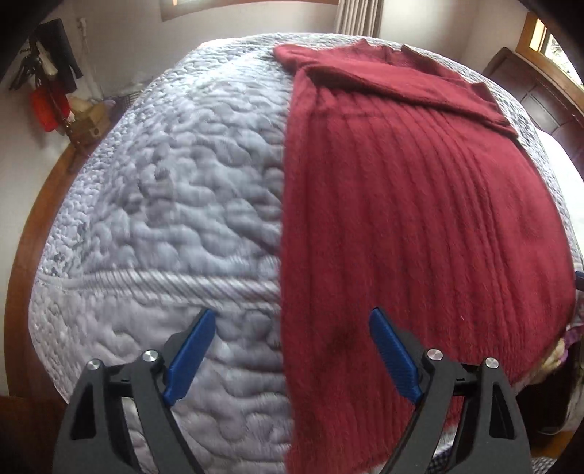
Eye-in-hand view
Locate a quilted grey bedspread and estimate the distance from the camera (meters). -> column 175, row 203, 0.128m
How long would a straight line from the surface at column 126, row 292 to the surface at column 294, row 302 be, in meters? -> 0.102m.
